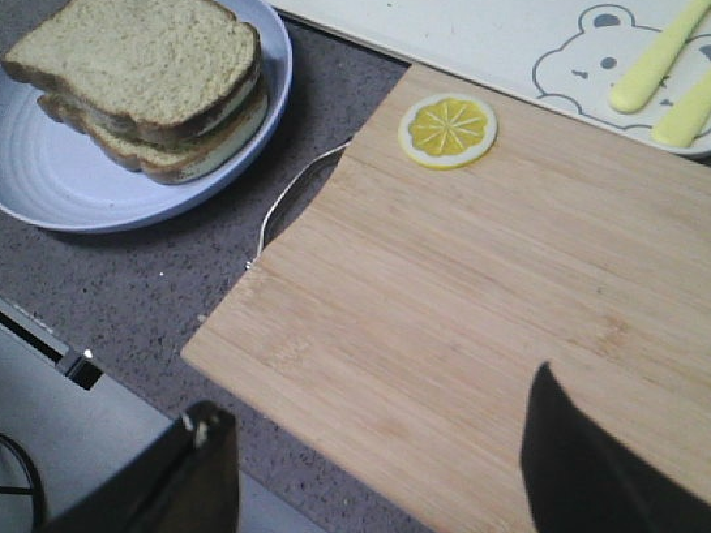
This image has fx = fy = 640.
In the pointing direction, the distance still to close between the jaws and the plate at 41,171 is 34.0 centimeters.
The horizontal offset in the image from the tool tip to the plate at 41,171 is 22.6 centimeters to the left.
